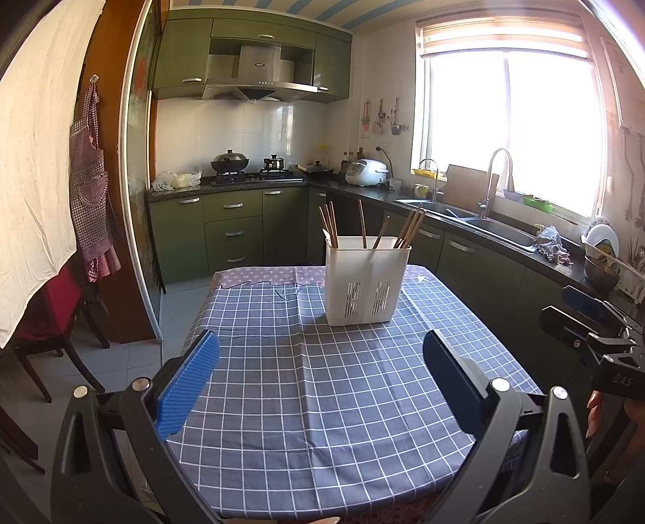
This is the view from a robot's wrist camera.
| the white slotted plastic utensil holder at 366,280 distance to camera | 0.42 m |
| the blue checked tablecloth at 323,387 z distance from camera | 0.33 m |
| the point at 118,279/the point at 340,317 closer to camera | the point at 340,317 |
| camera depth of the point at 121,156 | 0.79 m |
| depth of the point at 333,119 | 2.26 m |
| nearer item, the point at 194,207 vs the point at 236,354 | the point at 236,354 |
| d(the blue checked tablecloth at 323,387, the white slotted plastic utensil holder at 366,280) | 0.19 m |
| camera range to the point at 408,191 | 1.75 m |
